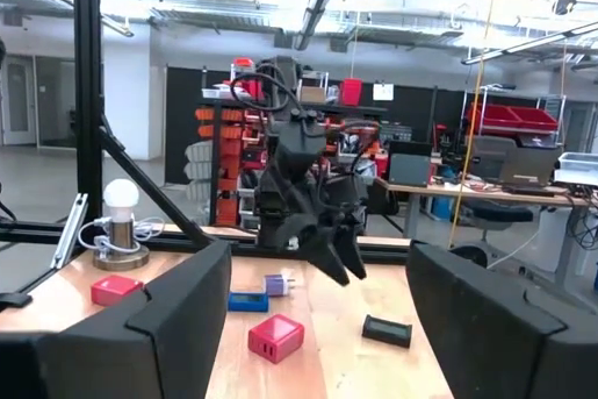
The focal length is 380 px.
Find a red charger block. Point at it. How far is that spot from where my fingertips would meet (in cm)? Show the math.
Where the fingertips would meet: pixel (318, 256), depth ~ 10.9 cm
Red charger block: pixel (275, 335), depth ~ 44.3 cm
Forward = object depth - fingertip depth = 44.3 - 10.9 = 33.4 cm
Right of the fingertips ~ -1.8 cm
Down from the fingertips ~ 15.0 cm
Total distance = sqrt(forward**2 + right**2 + down**2) = sqrt(33.4**2 + (-1.8)**2 + 15.0**2) = 36.7 cm
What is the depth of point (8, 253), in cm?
271.5
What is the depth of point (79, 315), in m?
0.498
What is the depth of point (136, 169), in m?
0.715
